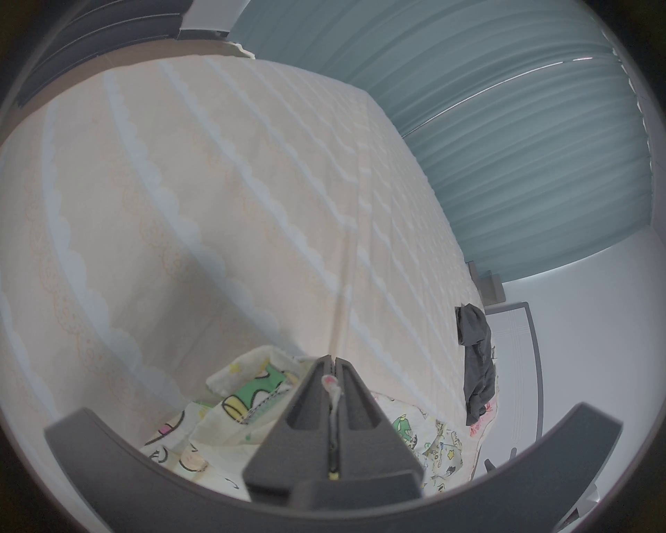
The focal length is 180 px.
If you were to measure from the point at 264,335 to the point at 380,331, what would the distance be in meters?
0.151

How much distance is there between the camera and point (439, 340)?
1.215ft

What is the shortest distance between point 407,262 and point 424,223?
0.270m

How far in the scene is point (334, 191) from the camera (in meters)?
0.230

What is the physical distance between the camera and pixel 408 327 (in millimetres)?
273

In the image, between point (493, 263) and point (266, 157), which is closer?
point (266, 157)

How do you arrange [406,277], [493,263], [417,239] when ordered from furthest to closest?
[493,263] > [417,239] > [406,277]

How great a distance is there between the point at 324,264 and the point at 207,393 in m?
0.147

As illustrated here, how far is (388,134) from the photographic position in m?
0.624

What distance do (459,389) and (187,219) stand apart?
740 millimetres

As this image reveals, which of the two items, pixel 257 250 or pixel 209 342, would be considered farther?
pixel 257 250

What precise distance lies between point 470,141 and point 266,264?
55.81 inches

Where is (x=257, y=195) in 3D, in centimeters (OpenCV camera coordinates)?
(-6.8, -6.5, 15.1)

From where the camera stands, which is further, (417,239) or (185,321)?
(417,239)

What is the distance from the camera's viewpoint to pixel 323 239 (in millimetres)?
192

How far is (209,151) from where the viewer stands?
0.410ft

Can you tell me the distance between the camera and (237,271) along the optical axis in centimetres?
12.3

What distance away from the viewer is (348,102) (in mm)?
429

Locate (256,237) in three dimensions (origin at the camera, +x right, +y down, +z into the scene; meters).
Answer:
(-0.062, -0.023, 0.140)

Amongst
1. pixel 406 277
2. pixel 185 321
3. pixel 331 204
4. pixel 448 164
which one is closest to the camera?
pixel 185 321

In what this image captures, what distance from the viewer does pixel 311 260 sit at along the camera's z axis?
0.173 meters

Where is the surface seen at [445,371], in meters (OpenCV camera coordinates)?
(0.285, 0.264, 0.364)

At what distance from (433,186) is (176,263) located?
4.862ft
